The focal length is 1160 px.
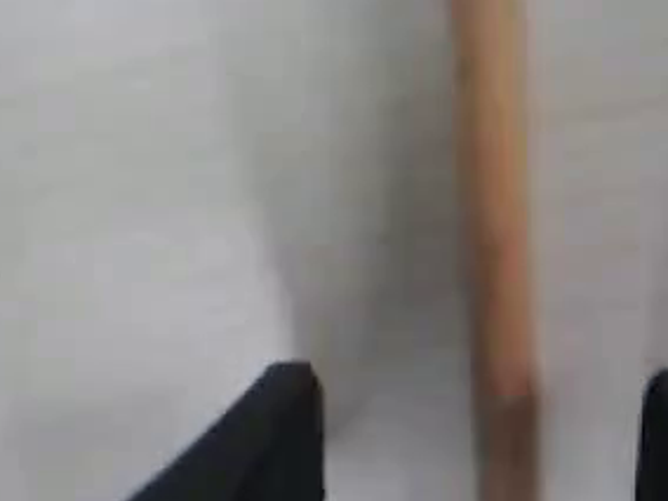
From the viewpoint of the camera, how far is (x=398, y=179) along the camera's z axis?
0.391 ft

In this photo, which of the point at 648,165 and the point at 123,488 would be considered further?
the point at 123,488

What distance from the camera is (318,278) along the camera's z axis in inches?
4.92

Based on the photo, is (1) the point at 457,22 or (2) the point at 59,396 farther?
(2) the point at 59,396

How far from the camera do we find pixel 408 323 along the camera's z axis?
126 mm

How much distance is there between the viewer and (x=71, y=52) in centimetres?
11.7

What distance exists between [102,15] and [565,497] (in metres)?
0.07

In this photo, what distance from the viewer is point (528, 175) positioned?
0.12 m

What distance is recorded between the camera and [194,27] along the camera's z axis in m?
0.11

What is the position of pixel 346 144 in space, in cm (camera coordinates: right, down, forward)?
(0.1, -1.1, 11.8)

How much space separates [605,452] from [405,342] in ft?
0.09

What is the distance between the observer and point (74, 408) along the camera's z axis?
0.14 m

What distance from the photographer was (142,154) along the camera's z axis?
0.12 metres

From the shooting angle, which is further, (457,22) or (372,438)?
(372,438)

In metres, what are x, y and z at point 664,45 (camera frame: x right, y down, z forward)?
(0.032, -0.020, 0.110)

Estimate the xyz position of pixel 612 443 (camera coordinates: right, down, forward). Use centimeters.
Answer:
(3.1, 2.2, 13.0)

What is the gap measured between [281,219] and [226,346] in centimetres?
1.7

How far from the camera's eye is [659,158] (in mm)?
115

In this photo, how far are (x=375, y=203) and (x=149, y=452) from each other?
0.04m

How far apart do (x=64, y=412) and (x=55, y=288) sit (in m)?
0.02

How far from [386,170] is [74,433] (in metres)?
0.05
